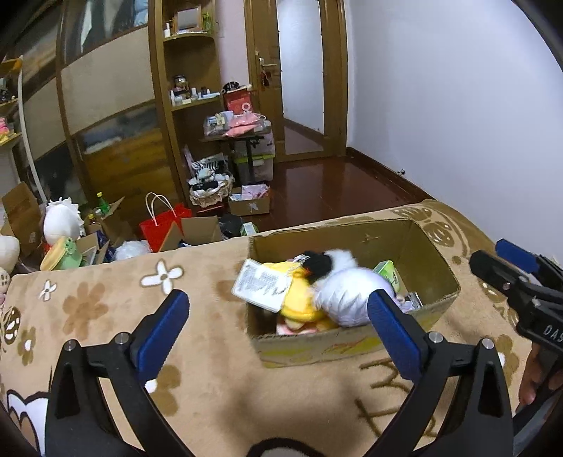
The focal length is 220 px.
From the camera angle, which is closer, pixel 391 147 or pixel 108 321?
pixel 108 321

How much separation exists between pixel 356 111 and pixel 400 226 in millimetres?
1923

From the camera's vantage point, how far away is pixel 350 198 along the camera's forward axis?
1.45 meters

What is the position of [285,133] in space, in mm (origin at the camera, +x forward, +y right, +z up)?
(1865, 67, 886)

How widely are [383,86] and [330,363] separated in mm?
1850

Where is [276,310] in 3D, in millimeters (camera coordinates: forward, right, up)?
(198, -2, -77)

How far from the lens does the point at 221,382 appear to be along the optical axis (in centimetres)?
21.8

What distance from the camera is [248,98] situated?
54.73 inches

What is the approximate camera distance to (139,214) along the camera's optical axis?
4.133 ft

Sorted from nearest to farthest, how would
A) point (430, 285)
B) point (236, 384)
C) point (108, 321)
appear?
point (236, 384) < point (430, 285) < point (108, 321)

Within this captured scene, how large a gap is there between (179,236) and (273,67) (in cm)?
151.8

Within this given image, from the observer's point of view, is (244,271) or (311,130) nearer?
(244,271)

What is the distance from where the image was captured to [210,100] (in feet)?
3.49

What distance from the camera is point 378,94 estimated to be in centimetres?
139.3

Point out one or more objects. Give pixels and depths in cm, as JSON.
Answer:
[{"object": "blanket", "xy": [211, 352], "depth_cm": 25.4}]

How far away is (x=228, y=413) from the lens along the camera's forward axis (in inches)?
7.24

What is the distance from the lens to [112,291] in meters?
0.34

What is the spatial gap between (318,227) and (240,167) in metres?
1.31
